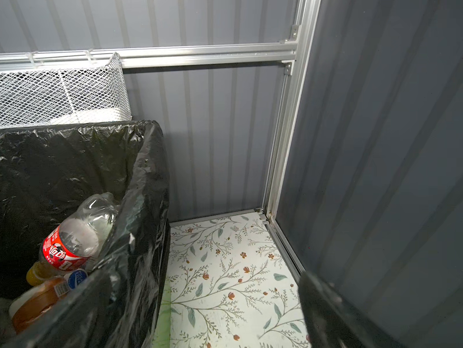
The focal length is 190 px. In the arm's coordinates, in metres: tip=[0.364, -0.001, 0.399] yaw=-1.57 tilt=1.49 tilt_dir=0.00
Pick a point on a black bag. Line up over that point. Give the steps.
Black bag: at (148, 180)
Where the gripper would land: below the image
Gap right in the image ≈ -0.048 m
Gap up in the image ≈ 0.085 m
Image right, in the arm's axes = (cos(yaw), sin(yaw)) = (cos(-1.57), sin(-1.57)) = (0.001, -1.000)
Image up, in the arm's axes = (-sin(yaw), cos(yaw)) = (1.000, 0.001)
Move = gap right * image right + gap up * image up = -0.048 * (0.001, -1.000) + 0.085 * (1.000, 0.001) = (0.085, 0.048) m
Goal = tip + move = (0.364, -0.001) + (0.085, 0.048) = (0.449, 0.047) m
Length of the move = sqrt(0.085^2 + 0.048^2) = 0.098 m
Lined up before the move (within 0.02 m)? 0.098 >= 0.02, so no
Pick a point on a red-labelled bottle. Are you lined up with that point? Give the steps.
Red-labelled bottle: at (69, 247)
Where the gripper would land: below the image
Gap right in the image ≈ -0.179 m
Gap up in the image ≈ 0.117 m
Image right, in the arm's axes = (cos(yaw), sin(yaw)) = (cos(-1.57), sin(-1.57)) = (0.001, -1.000)
Image up, in the arm's axes = (-sin(yaw), cos(yaw)) = (1.000, 0.001)
Move = gap right * image right + gap up * image up = -0.179 * (0.001, -1.000) + 0.117 * (1.000, 0.001) = (0.117, 0.179) m
Goal = tip + move = (0.364, -0.001) + (0.117, 0.179) = (0.481, 0.178) m
Length of the move = sqrt(0.117^2 + 0.179^2) = 0.214 m
Lined up (within 0.02 m)? 0.214 >= 0.02, so no
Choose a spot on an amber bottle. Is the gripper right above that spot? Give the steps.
Amber bottle: at (36, 301)
Where the gripper would land: below the image
Gap right in the image ≈ -0.205 m
Gap up in the image ≈ 0.071 m
Image right, in the arm's axes = (cos(yaw), sin(yaw)) = (cos(-1.57), sin(-1.57)) = (0.001, -1.000)
Image up, in the arm's axes = (-sin(yaw), cos(yaw)) = (1.000, 0.001)
Move = gap right * image right + gap up * image up = -0.205 * (0.001, -1.000) + 0.071 * (1.000, 0.001) = (0.071, 0.205) m
Goal = tip + move = (0.364, -0.001) + (0.071, 0.205) = (0.435, 0.204) m
Length of the move = sqrt(0.071^2 + 0.205^2) = 0.217 m
Lined up (within 0.02 m)? 0.217 >= 0.02, so no
